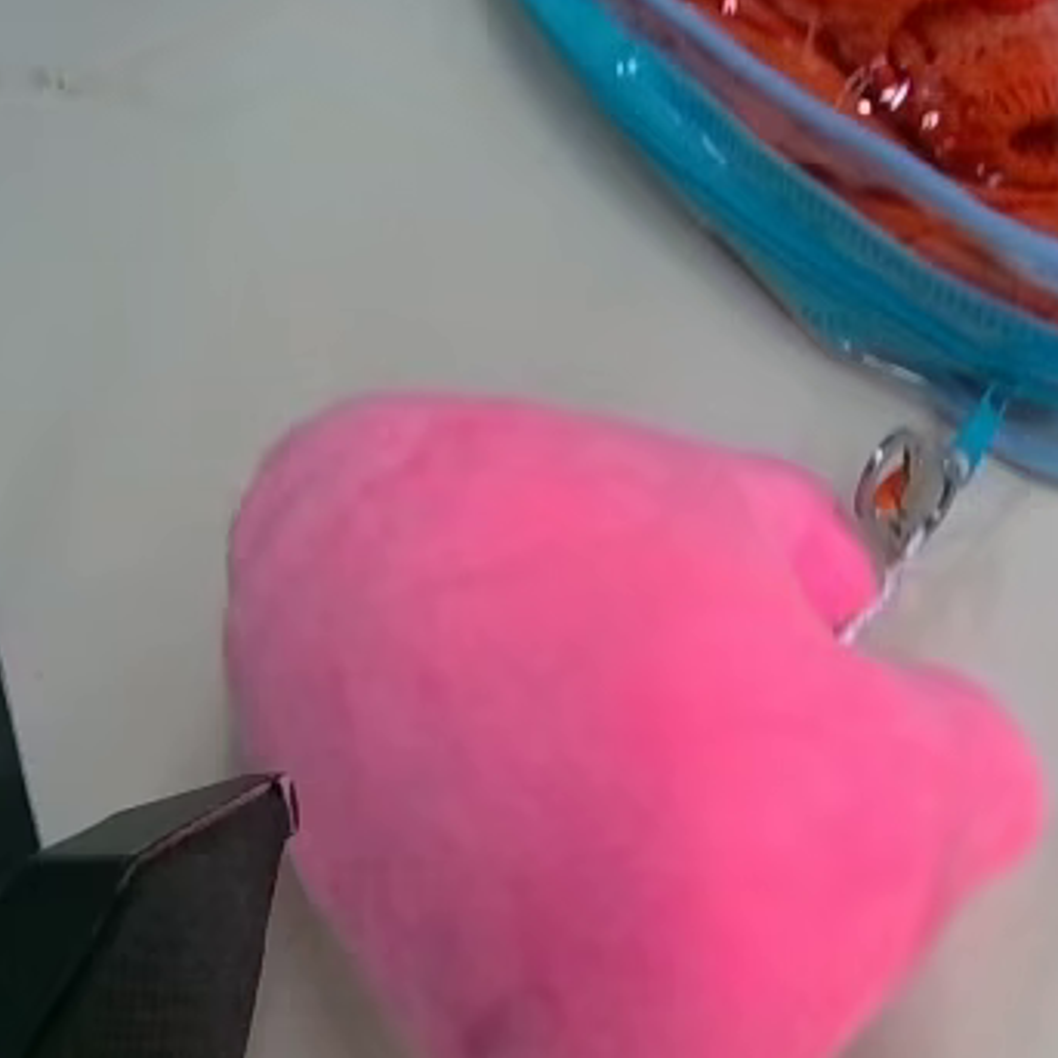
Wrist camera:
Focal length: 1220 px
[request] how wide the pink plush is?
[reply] 3.5 in
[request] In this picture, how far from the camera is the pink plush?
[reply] 4.3 in
